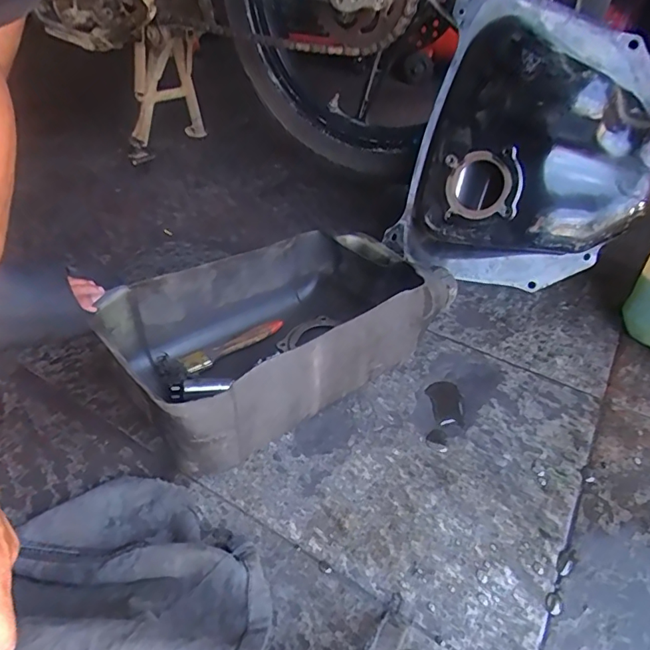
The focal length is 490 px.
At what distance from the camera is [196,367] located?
1.605 feet

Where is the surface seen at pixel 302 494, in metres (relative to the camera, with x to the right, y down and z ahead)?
(-0.018, 0.138, 0.399)

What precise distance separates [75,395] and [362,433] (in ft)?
0.91

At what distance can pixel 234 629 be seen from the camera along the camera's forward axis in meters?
0.29

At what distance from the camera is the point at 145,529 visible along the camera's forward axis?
14.50 inches

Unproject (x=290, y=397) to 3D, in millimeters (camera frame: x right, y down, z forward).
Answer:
(-28, 59, 400)

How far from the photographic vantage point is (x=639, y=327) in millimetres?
556

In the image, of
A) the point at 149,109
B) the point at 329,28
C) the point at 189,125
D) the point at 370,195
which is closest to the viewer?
the point at 329,28

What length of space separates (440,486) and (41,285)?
1.515ft

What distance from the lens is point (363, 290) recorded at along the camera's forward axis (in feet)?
1.82

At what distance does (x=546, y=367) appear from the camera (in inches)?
21.05

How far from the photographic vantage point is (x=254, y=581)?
0.31 metres

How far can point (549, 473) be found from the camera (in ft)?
1.39

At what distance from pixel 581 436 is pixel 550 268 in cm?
25.8

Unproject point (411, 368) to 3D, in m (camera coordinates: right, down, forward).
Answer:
(0.091, 0.046, 0.520)

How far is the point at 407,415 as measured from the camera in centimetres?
46.7

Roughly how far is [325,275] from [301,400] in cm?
23.3

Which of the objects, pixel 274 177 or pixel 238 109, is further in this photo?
pixel 238 109

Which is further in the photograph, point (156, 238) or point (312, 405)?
point (156, 238)

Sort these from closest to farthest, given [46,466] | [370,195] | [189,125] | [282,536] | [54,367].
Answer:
[282,536] < [46,466] < [54,367] < [370,195] < [189,125]

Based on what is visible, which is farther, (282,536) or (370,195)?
(370,195)

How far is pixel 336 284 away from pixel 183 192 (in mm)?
414

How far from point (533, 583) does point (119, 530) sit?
1.003ft
